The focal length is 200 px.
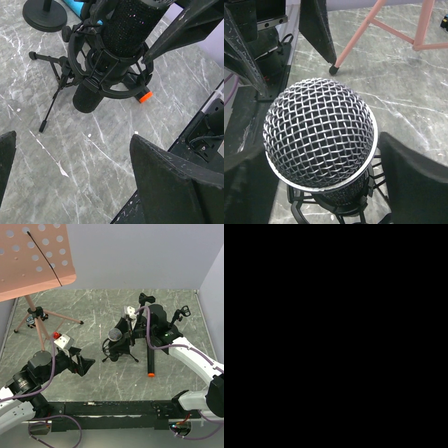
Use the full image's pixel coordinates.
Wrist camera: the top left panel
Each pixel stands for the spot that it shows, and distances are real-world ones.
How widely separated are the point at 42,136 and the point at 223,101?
1.646ft

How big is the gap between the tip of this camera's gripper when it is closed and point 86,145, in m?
0.239

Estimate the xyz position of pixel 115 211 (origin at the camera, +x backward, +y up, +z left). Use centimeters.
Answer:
(-34.9, -17.2, -0.6)

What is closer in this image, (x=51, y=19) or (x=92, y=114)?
(x=92, y=114)

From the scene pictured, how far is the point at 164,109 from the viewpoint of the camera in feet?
1.670

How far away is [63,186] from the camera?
0.330 m

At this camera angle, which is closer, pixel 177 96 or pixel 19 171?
pixel 19 171

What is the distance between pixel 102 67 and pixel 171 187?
0.478ft

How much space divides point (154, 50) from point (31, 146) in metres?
0.263

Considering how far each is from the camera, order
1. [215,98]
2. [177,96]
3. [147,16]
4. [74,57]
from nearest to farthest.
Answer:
[147,16] < [74,57] < [177,96] < [215,98]

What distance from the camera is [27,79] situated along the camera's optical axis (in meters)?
0.388

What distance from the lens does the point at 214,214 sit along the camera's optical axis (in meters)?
0.062

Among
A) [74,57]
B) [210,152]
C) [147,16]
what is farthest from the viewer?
[210,152]

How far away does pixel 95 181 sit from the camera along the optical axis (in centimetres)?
35.7

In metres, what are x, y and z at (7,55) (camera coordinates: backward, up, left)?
(-0.392, 0.119, 0.218)

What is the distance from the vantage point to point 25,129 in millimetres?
343

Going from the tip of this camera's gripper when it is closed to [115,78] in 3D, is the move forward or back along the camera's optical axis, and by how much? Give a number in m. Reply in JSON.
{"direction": "forward", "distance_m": 0.067}

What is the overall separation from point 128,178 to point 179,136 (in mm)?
179

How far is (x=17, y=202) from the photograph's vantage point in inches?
11.38

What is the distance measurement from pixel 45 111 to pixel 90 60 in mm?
204

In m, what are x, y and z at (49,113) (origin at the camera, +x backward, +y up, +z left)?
(-0.376, -0.003, 0.121)

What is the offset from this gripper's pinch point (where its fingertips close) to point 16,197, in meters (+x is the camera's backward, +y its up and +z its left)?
(-0.145, -0.115, 0.118)

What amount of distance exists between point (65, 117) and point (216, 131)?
352 millimetres

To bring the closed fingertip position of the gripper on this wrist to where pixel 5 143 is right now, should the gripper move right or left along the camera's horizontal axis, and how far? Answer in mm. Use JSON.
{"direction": "left", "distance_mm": 38}

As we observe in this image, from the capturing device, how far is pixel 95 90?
205mm

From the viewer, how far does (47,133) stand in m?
0.358
